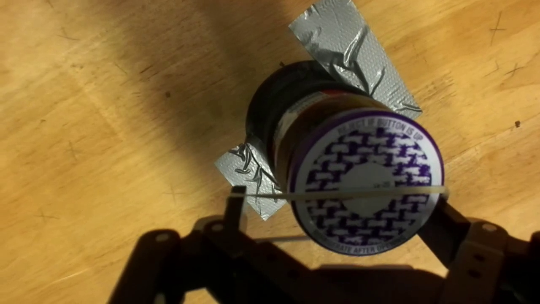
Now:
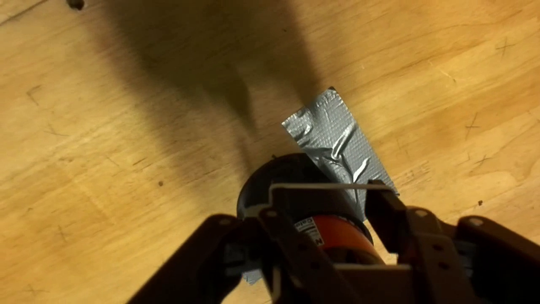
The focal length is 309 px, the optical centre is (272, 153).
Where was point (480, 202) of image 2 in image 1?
[517, 123]
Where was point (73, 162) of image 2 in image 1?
[84, 69]
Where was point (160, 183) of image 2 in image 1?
[167, 94]
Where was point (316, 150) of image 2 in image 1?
[326, 56]
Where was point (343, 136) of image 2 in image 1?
[354, 40]
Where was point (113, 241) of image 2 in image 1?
[122, 161]
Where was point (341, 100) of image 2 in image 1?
[349, 0]
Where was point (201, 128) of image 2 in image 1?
[206, 32]
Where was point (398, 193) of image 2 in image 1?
[420, 110]
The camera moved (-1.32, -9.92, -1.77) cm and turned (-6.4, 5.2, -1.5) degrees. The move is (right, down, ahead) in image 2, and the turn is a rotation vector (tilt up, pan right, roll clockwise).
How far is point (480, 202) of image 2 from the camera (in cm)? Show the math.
In image 1: (517, 123)
Lens distortion: small
Corrected for the turn = (517, 123) rotated by (6.4, -5.2, 1.5) degrees = (479, 97)
Shift in y = 97 − 202 = -105 px
Pixels from centre = 97 − 153 = -56 px
Depth = (focal length × move down − pixels from centre × move ahead) ÷ shift = (309 × (-9.92) − (-56) × (-1.77)) ÷ (-105) = (-3065.28 − 99.12) ÷ (-105) = -3164.4 ÷ (-105) = 30.1 cm
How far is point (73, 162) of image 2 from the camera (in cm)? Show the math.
In image 1: (84, 69)
Lens distortion: small
Corrected for the turn = (84, 69) rotated by (6.4, -5.2, 1.5) degrees = (37, 18)
Shift in y = 18 − 162 = -144 px
Pixels from centre = 18 − 153 = -135 px
Depth = (focal length × move down − pixels from centre × move ahead) ÷ shift = (309 × (-9.92) − (-135) × (-1.77)) ÷ (-144) = (-3065.28 − 238.95) ÷ (-144) = -3304.23 ÷ (-144) = 22.9 cm
